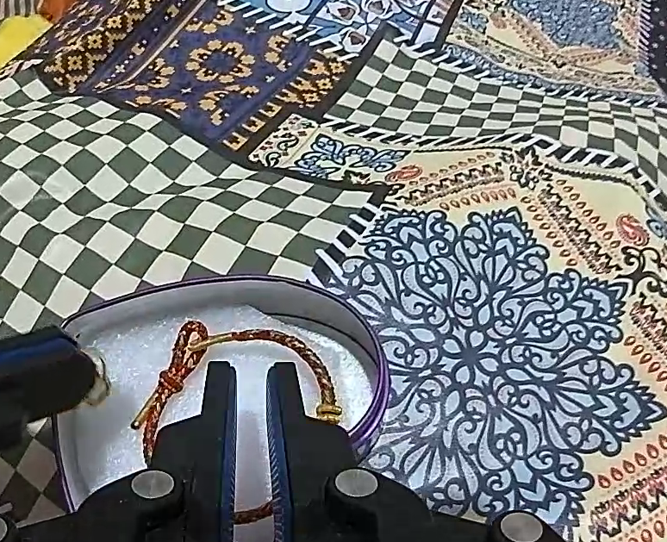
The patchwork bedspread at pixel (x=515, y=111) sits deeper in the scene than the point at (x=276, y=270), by 9.9 cm.
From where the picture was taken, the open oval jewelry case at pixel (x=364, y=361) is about 14.4 cm away.
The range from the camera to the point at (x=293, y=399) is 10.7 cm.
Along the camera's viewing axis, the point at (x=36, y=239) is 19.8 cm out.
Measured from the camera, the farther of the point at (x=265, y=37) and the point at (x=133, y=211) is the point at (x=265, y=37).
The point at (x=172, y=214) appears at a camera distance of 21.2 cm.
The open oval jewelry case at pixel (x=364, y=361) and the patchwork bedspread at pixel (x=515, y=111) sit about 21.2 cm from each other.
